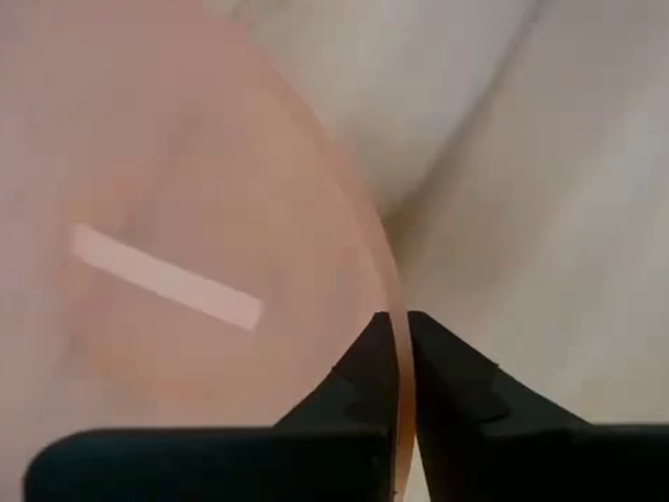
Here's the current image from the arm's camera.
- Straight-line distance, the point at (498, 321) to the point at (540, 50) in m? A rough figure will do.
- ~0.10 m
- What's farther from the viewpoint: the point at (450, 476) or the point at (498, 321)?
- The point at (498, 321) is further away.
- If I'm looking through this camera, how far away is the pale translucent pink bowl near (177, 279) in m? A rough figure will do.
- I'd estimate 0.17 m.
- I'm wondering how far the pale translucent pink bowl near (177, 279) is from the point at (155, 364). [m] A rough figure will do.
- 0.03 m or so.
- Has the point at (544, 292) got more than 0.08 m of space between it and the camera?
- yes
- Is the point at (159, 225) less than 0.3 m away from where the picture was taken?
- yes
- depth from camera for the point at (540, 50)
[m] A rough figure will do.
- Maybe 0.15 m.
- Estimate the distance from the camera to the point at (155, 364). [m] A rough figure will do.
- It's 0.17 m away.
